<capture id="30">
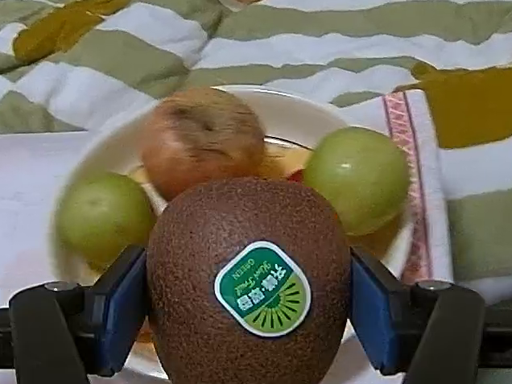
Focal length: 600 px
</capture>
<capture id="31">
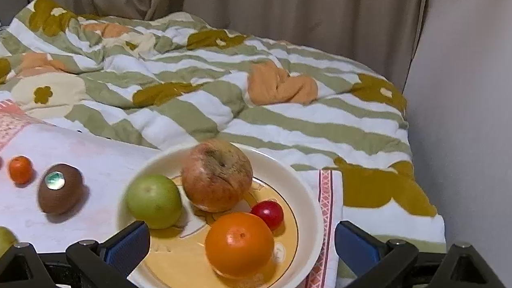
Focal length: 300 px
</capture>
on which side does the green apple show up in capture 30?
right
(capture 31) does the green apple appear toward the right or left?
left
